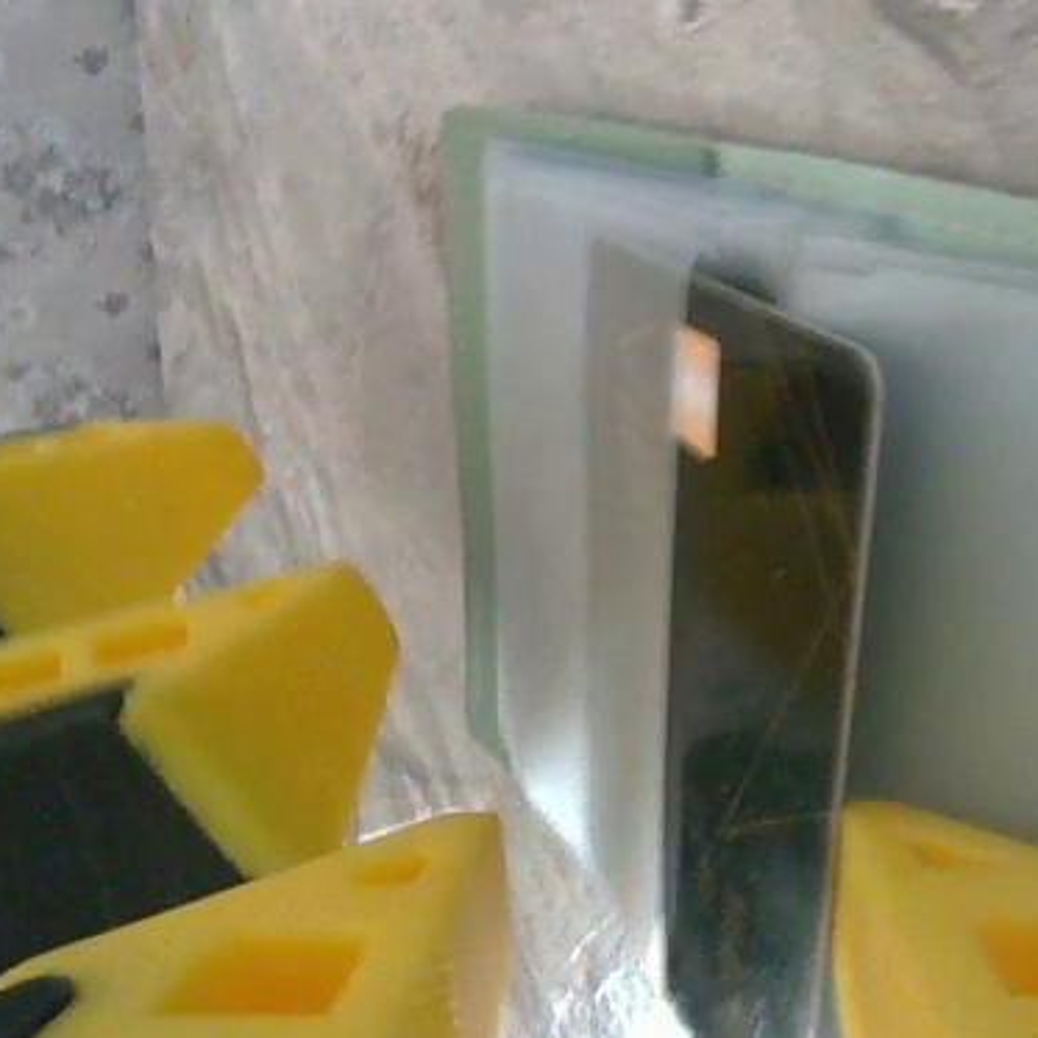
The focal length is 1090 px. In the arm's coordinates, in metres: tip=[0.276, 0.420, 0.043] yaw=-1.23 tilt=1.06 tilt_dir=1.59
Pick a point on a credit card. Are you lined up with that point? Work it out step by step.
Credit card: pixel (772, 585)
Where the gripper would land, going straight down: (820, 807)
Gap right in the picture: about -0.008 m
Gap up in the picture: about 0.021 m
Picture right, in the arm's axes = (cos(yaw), sin(yaw)) = (cos(-1.23), sin(-1.23)) = (0.334, -0.942)
Picture up, in the arm's axes = (-sin(yaw), cos(yaw)) = (0.942, 0.334)
Move = gap right * picture right + gap up * picture up = -0.008 * (0.334, -0.942) + 0.021 * (0.942, 0.334) = (0.017, 0.015) m
New position = tip + move = (0.276, 0.420) + (0.017, 0.015) = (0.293, 0.435) m
Distance to move = sqrt(0.017^2 + 0.015^2) = 0.023 m
Lined up (within 0.02 m)? 0.023 >= 0.02, so no
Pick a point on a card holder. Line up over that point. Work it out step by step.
Card holder: pixel (571, 154)
Where the gripper would land, going straight down: (820, 807)
Gap right in the picture: about -0.056 m
Gap up in the picture: about 0.066 m
Picture right, in the arm's axes = (cos(yaw), sin(yaw)) = (cos(-1.23), sin(-1.23)) = (0.334, -0.942)
Picture up, in the arm's axes = (-sin(yaw), cos(yaw)) = (0.942, 0.334)
Move = gap right * picture right + gap up * picture up = -0.056 * (0.334, -0.942) + 0.066 * (0.942, 0.334) = (0.043, 0.075) m
New position = tip + move = (0.276, 0.420) + (0.043, 0.075) = (0.319, 0.495) m
Distance to move = sqrt(0.043^2 + 0.075^2) = 0.086 m
Lined up to begin with (within 0.02 m)? 0.086 >= 0.02, so no
